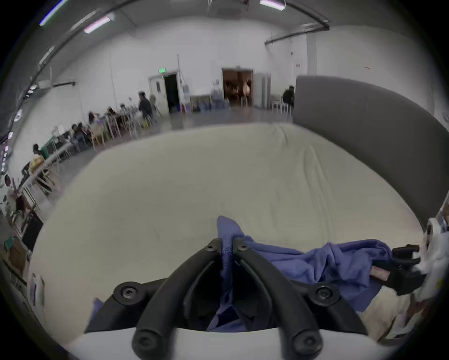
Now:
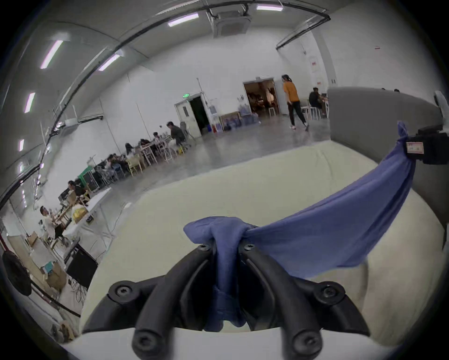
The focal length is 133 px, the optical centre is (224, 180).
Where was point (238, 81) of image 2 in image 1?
[218, 66]
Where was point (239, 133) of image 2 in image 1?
[207, 116]
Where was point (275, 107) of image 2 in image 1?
[249, 100]
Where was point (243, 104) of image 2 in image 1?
[217, 88]
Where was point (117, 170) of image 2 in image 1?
[79, 140]
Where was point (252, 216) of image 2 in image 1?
[198, 163]
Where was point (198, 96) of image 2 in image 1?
[174, 74]
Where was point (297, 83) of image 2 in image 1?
[275, 80]
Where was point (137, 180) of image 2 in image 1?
[97, 151]
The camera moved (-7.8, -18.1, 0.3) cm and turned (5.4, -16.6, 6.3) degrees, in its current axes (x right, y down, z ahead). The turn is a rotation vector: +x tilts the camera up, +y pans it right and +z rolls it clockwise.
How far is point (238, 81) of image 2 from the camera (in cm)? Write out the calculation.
Same point in image 1: (218, 66)
Lens distortion: too large to triangulate
Depth by eye: about 523.8 cm
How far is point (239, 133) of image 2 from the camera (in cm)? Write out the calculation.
Same point in image 1: (207, 116)
Lens distortion: too large to triangulate
Depth by eye: about 475.9 cm
